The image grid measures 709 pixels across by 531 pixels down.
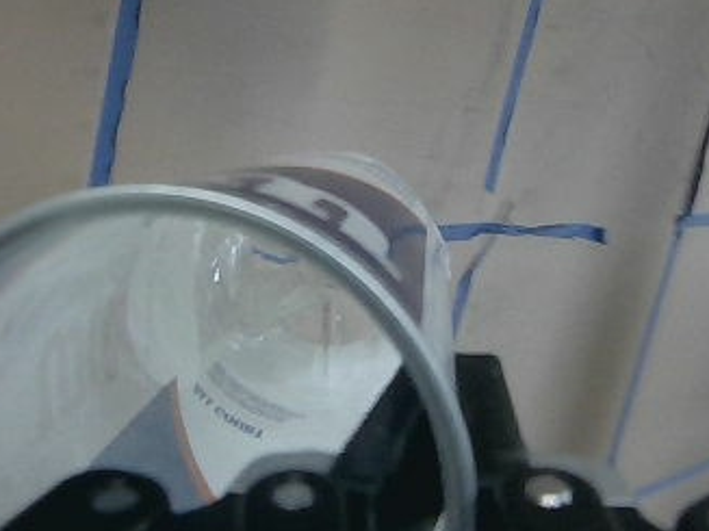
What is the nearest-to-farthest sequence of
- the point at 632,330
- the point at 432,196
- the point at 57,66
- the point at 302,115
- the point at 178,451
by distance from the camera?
the point at 178,451
the point at 57,66
the point at 302,115
the point at 432,196
the point at 632,330

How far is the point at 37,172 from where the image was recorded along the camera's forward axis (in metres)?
0.37

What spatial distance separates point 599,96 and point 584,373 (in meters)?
0.21

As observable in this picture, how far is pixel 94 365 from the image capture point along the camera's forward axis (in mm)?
220

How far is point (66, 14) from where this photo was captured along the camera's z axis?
35.3 centimetres

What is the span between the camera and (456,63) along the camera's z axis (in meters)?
0.50

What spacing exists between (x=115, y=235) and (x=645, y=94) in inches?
19.53

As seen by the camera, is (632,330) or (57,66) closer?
(57,66)

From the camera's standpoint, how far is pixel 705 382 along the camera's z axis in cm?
88.6

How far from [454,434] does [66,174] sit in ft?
0.92

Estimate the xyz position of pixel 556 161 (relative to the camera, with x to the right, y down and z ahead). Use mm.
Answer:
(120, -62, 601)

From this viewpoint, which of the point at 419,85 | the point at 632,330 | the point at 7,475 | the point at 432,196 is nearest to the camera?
the point at 7,475

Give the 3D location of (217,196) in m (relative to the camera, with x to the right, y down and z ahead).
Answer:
(-0.022, -0.011, 0.162)

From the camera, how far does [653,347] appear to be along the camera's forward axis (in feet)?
2.59

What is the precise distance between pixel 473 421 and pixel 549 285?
1.718 ft

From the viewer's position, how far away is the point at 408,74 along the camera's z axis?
0.48 m

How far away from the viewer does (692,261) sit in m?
0.78

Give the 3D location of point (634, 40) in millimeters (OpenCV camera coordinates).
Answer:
(171, -137, 606)

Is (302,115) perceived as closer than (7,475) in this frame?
No

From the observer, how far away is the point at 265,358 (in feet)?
0.88

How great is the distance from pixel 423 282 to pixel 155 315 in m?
0.06

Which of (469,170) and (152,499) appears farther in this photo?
(469,170)

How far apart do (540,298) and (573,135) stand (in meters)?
0.11
